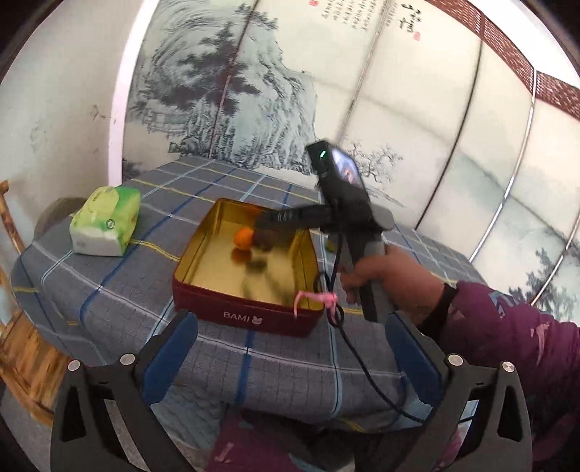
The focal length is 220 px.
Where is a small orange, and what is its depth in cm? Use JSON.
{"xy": [242, 238], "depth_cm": 35.6}
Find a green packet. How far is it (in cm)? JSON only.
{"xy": [103, 227], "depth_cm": 23.2}
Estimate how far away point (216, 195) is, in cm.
51.2
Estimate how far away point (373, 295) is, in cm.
21.8
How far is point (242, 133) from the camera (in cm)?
79.2
